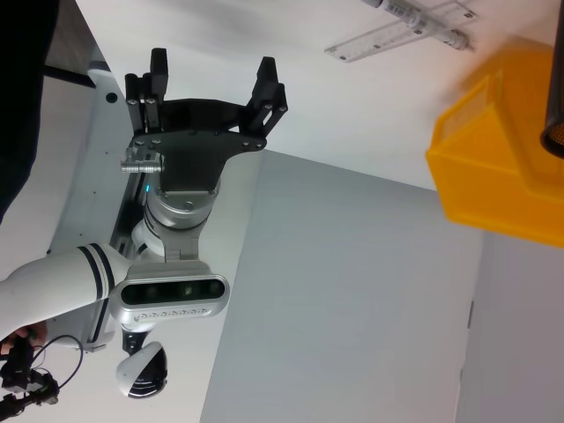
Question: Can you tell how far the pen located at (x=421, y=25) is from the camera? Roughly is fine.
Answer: ~409 millimetres

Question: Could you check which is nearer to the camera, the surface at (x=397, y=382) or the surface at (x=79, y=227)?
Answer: the surface at (x=397, y=382)

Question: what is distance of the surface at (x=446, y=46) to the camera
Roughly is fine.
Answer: ~451 millimetres

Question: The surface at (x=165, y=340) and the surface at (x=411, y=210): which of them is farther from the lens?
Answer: the surface at (x=165, y=340)

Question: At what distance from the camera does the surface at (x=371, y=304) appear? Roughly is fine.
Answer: ~899 millimetres

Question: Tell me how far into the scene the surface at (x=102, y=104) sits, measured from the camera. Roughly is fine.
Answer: ~2134 millimetres

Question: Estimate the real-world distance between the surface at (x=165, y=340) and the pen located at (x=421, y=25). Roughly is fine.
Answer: ~2368 millimetres

